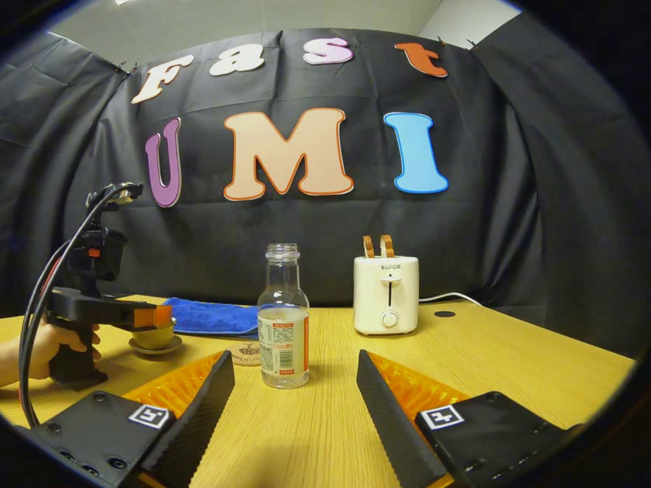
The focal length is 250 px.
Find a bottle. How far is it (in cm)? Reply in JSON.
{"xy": [283, 302], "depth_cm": 27.7}
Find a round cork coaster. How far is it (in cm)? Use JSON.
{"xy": [245, 351], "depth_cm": 38.9}
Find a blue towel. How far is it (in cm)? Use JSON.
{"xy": [207, 318], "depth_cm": 49.4}
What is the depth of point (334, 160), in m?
0.651
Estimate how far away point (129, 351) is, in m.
0.334
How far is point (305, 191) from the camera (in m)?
0.664
